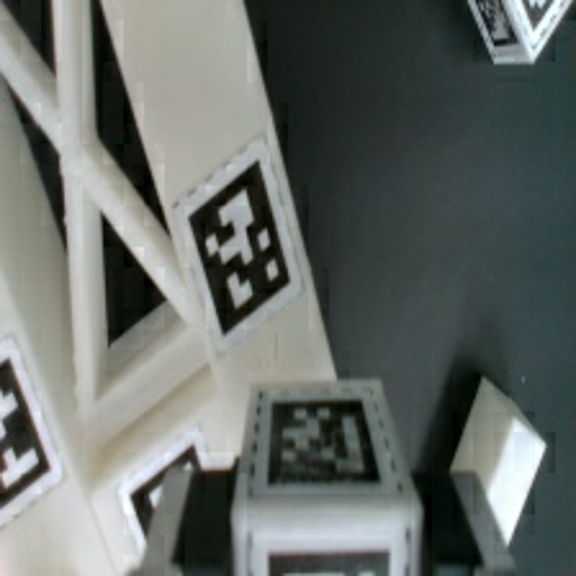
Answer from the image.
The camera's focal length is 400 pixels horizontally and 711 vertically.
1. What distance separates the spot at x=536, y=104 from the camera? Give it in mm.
204
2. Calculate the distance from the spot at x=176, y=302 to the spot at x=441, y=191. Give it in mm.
147
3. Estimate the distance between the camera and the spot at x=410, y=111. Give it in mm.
200
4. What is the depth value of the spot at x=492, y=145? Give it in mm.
205
